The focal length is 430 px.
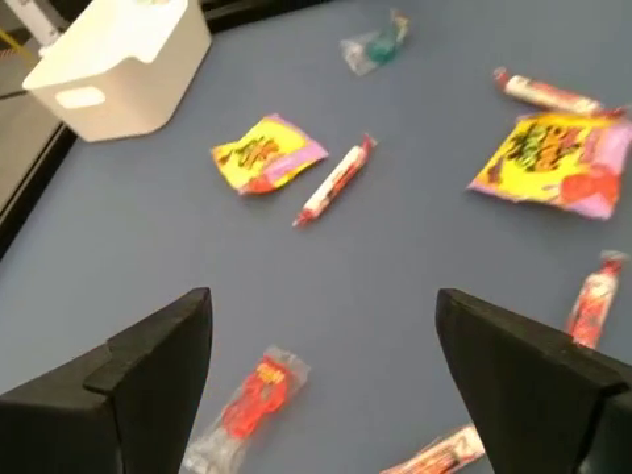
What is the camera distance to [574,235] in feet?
0.788

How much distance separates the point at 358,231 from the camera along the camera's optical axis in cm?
28.5

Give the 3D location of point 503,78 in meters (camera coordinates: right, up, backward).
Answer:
(0.136, 0.116, -0.320)

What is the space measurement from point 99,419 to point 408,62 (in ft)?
1.256

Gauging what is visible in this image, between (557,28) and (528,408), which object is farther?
(557,28)

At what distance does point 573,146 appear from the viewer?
247 millimetres

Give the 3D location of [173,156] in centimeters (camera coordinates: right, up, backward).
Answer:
(-13.7, 7.8, -40.2)

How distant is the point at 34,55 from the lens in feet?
11.027

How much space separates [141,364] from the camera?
0.215 ft

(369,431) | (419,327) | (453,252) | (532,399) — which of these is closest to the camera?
(532,399)

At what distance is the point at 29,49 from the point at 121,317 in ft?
14.059

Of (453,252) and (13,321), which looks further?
(13,321)

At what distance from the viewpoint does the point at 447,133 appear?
31.3 cm

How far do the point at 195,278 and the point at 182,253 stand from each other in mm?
29

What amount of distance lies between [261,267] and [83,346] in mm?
142

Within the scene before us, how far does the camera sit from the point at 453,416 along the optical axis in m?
0.204

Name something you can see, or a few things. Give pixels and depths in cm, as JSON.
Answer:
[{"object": "red sweet", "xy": [258, 398], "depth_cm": 23.1}]

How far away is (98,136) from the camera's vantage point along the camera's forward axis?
1.484 ft
